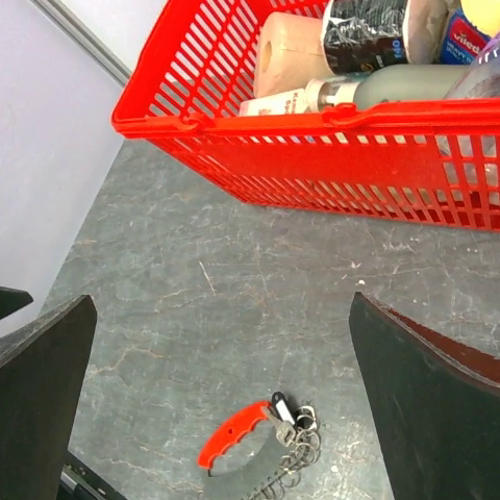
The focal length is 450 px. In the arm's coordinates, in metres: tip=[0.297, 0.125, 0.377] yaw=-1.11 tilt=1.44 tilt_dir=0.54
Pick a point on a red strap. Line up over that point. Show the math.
Red strap: at (243, 421)
Spot straight below the gripper: (440, 437)
Error right in the picture ≈ -0.212 m
Error up in the picture ≈ 0.037 m
Picture right, in the arm's axes = (cos(yaw), sin(yaw)) = (cos(-1.11), sin(-1.11)) = (0.445, -0.896)
Picture up, in the arm's axes = (-sin(yaw), cos(yaw)) = (0.896, 0.445)
Move = error right * picture right + error up * picture up = -0.212 * (0.445, -0.896) + 0.037 * (0.896, 0.445) = (-0.061, 0.206) m
New position = tip + move = (0.297, 0.125) + (-0.061, 0.206) = (0.236, 0.331) m
Length of the move = sqrt((-0.061)^2 + 0.206^2) = 0.215 m
Lined up before moving (within 0.02 m)? 0.215 >= 0.02, so no
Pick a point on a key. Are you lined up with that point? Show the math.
Key: at (285, 431)
Spot straight below the gripper: (440, 437)
Error right in the picture ≈ -0.155 m
Error up in the picture ≈ 0.019 m
Picture right, in the arm's axes = (cos(yaw), sin(yaw)) = (cos(-1.11), sin(-1.11)) = (0.445, -0.896)
Picture up, in the arm's axes = (-sin(yaw), cos(yaw)) = (0.896, 0.445)
Move = error right * picture right + error up * picture up = -0.155 * (0.445, -0.896) + 0.019 * (0.896, 0.445) = (-0.052, 0.147) m
New position = tip + move = (0.297, 0.125) + (-0.052, 0.147) = (0.245, 0.272) m
Length of the move = sqrt((-0.052)^2 + 0.147^2) = 0.156 m
Lined up (within 0.02 m)? 0.156 >= 0.02, so no
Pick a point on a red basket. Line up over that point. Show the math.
Red basket: at (402, 160)
Spot straight below the gripper: (440, 437)
Error right in the picture ≈ 0.047 m, after correcting for the viewing angle (in raw pixels, the point is left of the landing spot)
Error up in the picture ≈ 0.194 m
Picture right, in the arm's axes = (cos(yaw), sin(yaw)) = (cos(-1.11), sin(-1.11)) = (0.445, -0.896)
Picture up, in the arm's axes = (-sin(yaw), cos(yaw)) = (0.896, 0.445)
Move = error right * picture right + error up * picture up = 0.047 * (0.445, -0.896) + 0.194 * (0.896, 0.445) = (0.195, 0.044) m
New position = tip + move = (0.297, 0.125) + (0.195, 0.044) = (0.492, 0.169) m
Length of the move = sqrt(0.195^2 + 0.044^2) = 0.200 m
Lined up before moving (within 0.02 m)? 0.200 >= 0.02, so no
